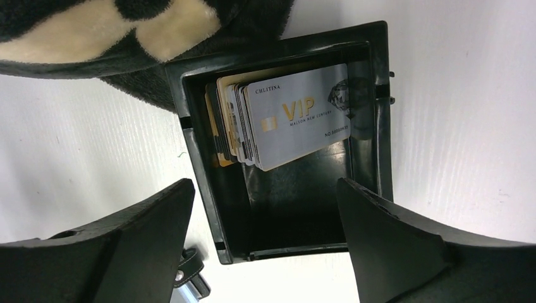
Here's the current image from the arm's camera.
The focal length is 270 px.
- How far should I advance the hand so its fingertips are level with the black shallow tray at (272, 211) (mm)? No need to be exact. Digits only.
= 42
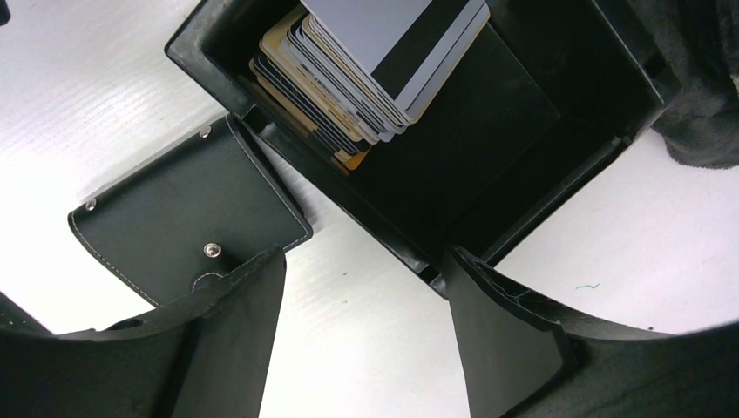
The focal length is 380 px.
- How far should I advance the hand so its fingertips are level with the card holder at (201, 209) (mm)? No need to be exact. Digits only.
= 45
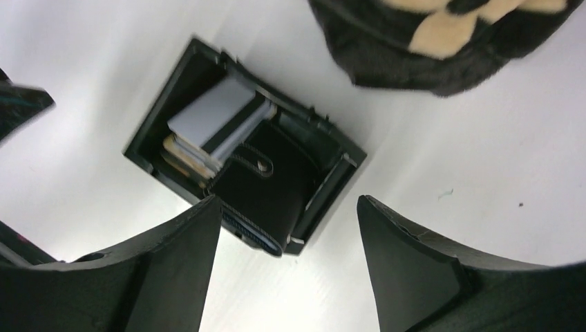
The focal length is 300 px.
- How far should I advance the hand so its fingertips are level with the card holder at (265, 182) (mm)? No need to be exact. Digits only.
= 69
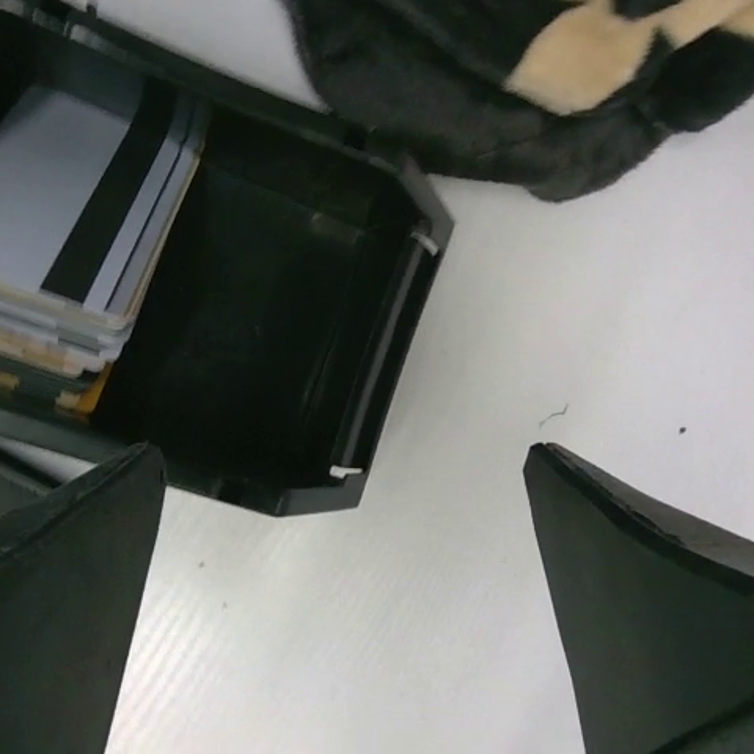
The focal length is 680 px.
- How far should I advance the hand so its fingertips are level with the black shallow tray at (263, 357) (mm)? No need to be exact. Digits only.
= 103
